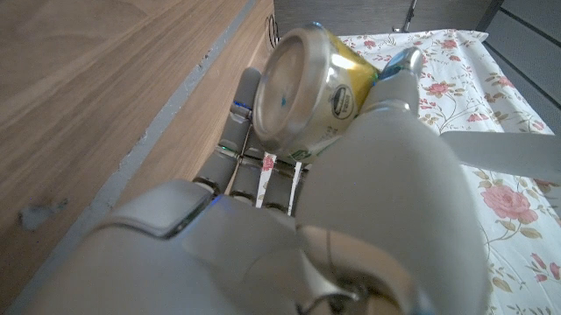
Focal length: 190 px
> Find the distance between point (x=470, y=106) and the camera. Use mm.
595
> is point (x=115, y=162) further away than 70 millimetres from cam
Yep
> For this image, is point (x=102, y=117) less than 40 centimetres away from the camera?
Yep
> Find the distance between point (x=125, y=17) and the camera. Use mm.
168
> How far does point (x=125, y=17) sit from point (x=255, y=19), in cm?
42.9
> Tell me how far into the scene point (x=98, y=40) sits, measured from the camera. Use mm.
148
